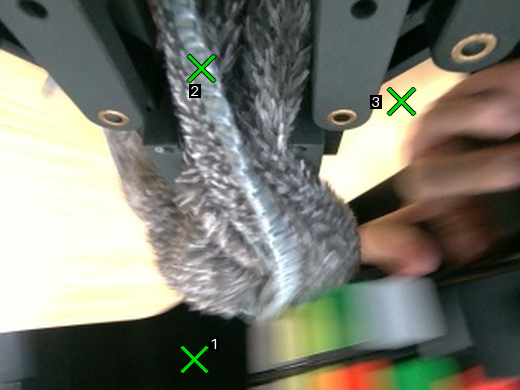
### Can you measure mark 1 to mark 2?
approx 152.8 centimetres

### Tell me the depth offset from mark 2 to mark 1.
Depth difference is 134.9 centimetres.

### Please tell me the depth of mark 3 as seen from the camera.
About 32.3 centimetres from the camera.

